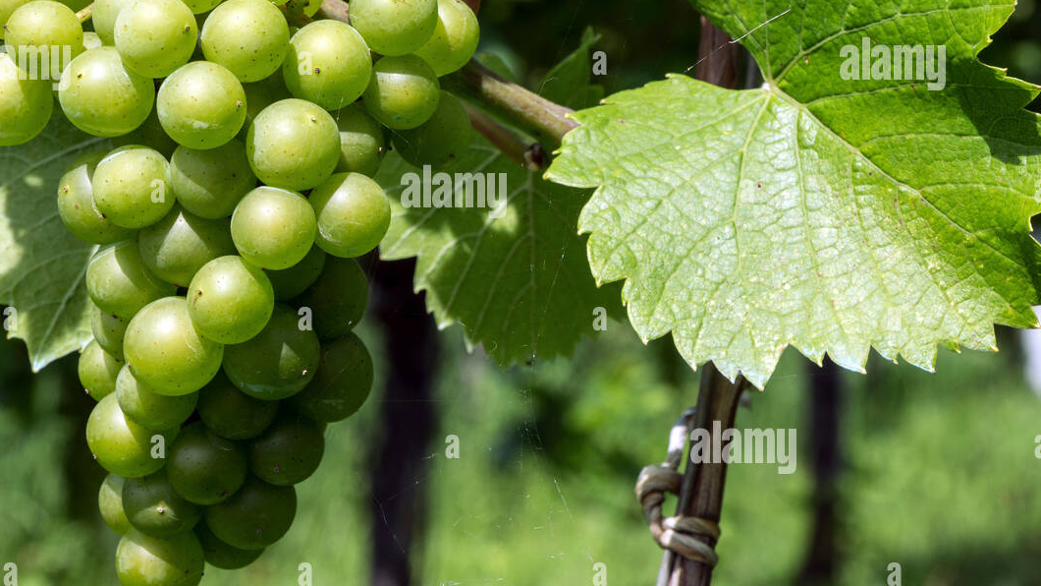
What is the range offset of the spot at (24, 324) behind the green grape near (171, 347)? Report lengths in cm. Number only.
7.7
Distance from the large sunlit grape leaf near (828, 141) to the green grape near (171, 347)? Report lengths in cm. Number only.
14.8
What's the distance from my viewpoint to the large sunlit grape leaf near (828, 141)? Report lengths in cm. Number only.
37.3
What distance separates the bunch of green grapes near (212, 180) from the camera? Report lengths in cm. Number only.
34.3
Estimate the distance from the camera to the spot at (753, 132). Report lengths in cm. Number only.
37.3
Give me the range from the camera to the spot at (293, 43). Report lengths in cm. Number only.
34.4
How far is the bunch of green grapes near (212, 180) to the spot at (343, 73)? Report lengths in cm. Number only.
3.4
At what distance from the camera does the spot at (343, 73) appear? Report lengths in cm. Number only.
33.8
